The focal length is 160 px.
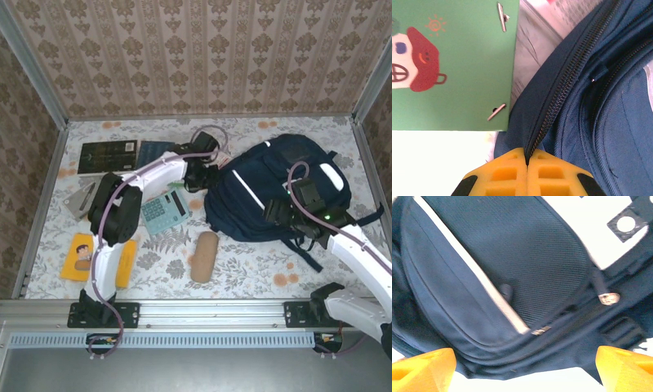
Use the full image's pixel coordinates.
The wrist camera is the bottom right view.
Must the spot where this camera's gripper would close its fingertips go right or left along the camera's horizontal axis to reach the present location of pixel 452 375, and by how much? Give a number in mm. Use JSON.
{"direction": "left", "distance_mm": 43}

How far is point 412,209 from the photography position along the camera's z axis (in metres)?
0.20

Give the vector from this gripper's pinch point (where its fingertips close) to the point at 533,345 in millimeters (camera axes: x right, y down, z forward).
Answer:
(9, 17, 69)

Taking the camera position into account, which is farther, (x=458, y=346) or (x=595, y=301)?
(x=458, y=346)

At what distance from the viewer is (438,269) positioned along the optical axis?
0.607ft

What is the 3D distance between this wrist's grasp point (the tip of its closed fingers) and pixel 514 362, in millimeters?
97

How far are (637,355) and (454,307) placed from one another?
0.556 feet

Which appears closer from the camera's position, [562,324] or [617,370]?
[617,370]

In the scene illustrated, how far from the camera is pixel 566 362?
0.17 meters

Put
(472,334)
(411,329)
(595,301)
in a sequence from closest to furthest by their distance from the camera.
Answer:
(595,301) < (472,334) < (411,329)

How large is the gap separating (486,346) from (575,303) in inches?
4.04

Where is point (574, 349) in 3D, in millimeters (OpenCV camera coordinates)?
(54, 58, 166)

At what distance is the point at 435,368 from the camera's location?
74 mm

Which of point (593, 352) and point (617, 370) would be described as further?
point (593, 352)

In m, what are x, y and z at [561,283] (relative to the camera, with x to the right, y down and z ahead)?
(0.033, -0.009, 0.141)

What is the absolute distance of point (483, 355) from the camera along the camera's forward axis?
180mm

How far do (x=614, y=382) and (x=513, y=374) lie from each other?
138 mm

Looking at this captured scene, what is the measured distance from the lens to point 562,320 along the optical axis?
14.8cm

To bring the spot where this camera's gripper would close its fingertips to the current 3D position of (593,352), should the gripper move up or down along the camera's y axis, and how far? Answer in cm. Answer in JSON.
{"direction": "down", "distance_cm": 2.5}

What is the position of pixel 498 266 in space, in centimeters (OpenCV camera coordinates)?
(-2.6, -2.8, 15.9)

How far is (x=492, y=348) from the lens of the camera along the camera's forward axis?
0.17 meters

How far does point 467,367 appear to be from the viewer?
0.650 feet

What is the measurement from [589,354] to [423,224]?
242mm

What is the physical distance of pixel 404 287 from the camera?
227 mm

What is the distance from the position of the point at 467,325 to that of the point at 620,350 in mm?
147

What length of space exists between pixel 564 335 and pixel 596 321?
0.03 meters

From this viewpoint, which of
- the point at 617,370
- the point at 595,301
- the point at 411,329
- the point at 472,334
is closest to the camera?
the point at 617,370
